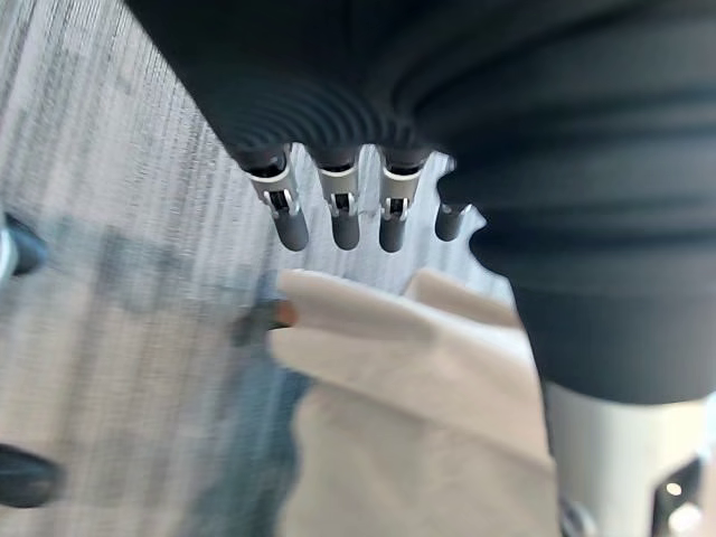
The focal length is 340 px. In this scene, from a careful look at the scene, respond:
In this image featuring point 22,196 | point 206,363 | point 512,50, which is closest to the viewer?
point 512,50

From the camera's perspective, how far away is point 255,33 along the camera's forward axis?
0.193 feet

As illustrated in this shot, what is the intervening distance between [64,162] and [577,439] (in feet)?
1.889

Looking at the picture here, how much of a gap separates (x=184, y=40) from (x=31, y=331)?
21.00 inches

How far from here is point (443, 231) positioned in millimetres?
167

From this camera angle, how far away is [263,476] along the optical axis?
568mm

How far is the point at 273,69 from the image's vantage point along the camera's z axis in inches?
2.58

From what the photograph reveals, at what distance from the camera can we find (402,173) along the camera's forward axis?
137mm

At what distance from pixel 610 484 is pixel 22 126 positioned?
0.611m

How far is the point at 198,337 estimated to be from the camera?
1.671 ft

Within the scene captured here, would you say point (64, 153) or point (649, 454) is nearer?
point (649, 454)

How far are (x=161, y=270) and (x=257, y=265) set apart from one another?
13.2 centimetres

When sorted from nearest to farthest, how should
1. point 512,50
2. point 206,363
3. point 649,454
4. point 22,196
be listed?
point 512,50 < point 649,454 < point 22,196 < point 206,363

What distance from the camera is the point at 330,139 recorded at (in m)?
0.085

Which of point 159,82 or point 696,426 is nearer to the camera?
point 696,426

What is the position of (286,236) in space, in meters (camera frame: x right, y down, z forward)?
(-0.038, -0.020, 0.160)

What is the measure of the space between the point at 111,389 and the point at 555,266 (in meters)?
0.574

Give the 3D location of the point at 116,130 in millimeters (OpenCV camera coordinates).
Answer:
(-327, -195, 444)

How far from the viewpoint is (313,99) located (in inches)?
2.83

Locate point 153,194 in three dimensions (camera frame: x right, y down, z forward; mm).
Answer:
(-294, -118, 470)

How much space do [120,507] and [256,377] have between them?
0.244 meters

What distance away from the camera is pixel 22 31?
1.291 ft

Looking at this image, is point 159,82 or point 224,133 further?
point 159,82
